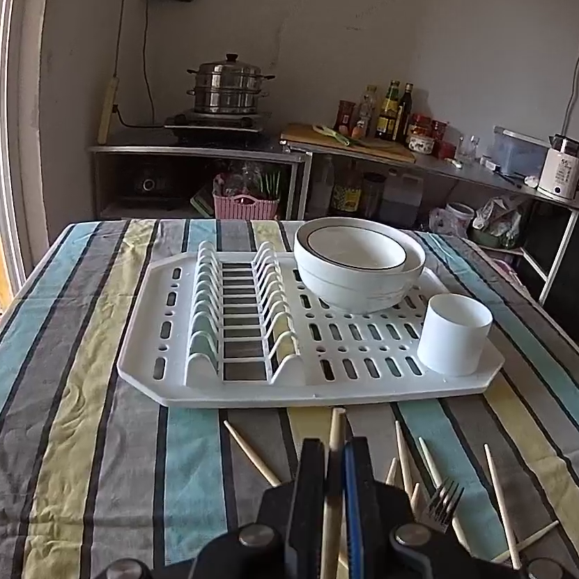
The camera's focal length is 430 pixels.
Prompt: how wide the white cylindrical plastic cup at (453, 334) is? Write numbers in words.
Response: Seven centimetres

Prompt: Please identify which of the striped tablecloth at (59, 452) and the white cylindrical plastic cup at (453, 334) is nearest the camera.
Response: The striped tablecloth

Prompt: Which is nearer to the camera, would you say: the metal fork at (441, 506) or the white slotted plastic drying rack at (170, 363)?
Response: The metal fork

